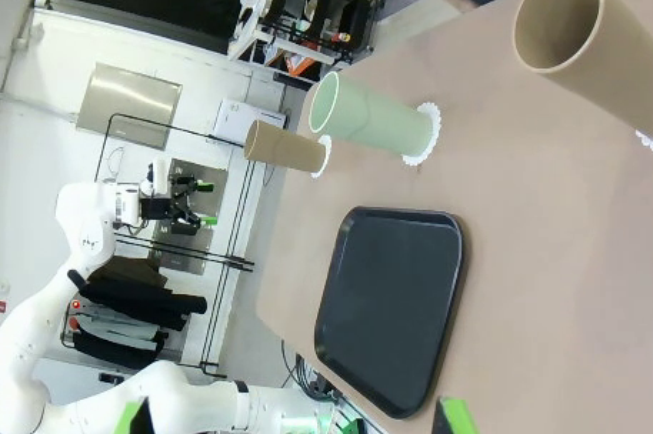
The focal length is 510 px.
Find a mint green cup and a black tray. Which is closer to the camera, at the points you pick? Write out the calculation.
Mint green cup: pixel (350, 112), depth ≈ 64.2 cm
Black tray: pixel (387, 301), depth ≈ 70.7 cm
Depths: 64.2 < 70.7
Answer: mint green cup
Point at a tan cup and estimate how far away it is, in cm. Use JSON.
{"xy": [649, 94], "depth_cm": 27.5}
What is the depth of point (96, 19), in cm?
421.1
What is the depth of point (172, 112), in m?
4.424
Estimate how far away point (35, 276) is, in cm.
434.4
